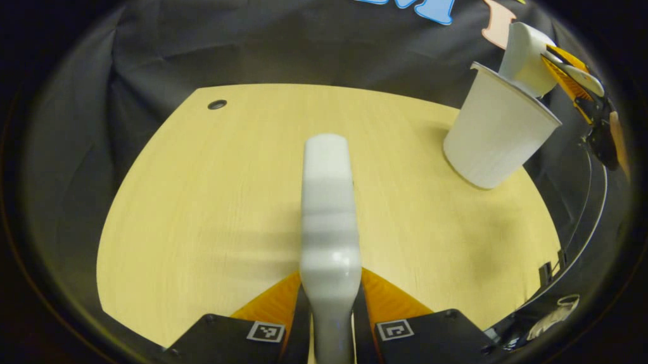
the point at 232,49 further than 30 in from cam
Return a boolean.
false
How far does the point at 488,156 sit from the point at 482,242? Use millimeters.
195
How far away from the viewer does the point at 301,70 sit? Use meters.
0.561
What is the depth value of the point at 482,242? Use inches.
11.0
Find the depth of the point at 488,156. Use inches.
12.2
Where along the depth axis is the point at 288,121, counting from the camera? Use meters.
0.434
